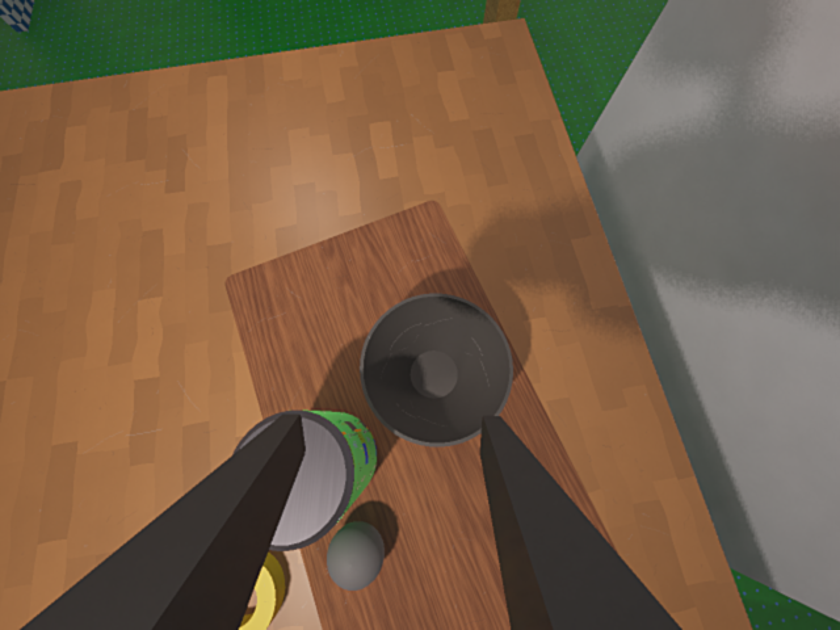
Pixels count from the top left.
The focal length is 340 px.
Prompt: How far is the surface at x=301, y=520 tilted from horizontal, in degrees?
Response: 0

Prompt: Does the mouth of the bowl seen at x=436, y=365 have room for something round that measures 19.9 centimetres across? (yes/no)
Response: no

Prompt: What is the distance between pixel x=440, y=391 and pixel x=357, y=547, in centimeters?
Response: 13.2

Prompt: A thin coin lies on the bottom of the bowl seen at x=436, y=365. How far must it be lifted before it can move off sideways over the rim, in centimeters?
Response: 5.5

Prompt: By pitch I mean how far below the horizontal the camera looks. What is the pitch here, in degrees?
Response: 74

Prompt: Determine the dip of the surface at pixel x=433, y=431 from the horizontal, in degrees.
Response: 61

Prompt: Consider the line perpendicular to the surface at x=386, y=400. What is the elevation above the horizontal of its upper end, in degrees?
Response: 30

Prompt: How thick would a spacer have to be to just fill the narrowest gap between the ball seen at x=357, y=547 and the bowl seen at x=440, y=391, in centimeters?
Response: 7.8

